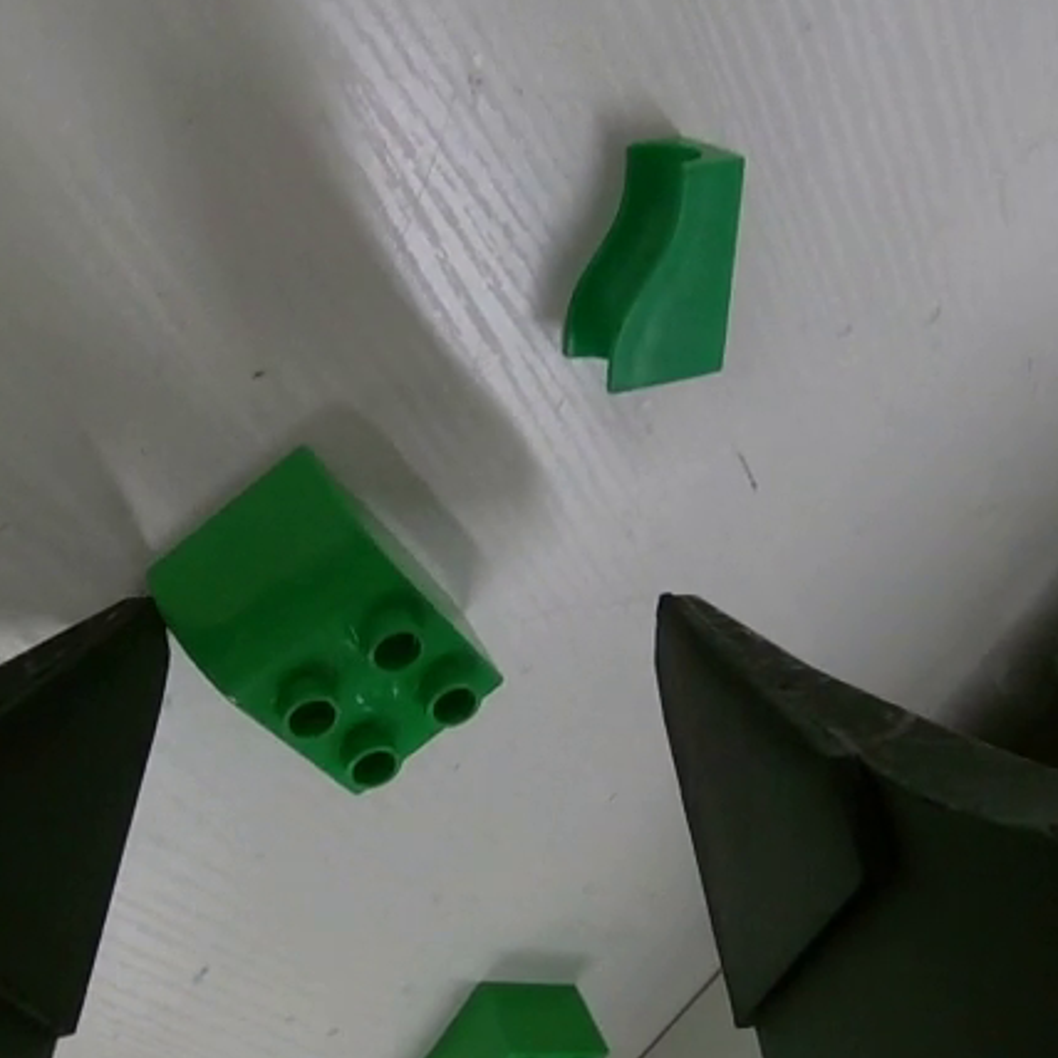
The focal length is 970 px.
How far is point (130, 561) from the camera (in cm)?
14.4
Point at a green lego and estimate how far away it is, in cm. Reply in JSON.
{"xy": [293, 600], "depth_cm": 13.6}
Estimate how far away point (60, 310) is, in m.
0.123
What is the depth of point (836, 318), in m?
0.168
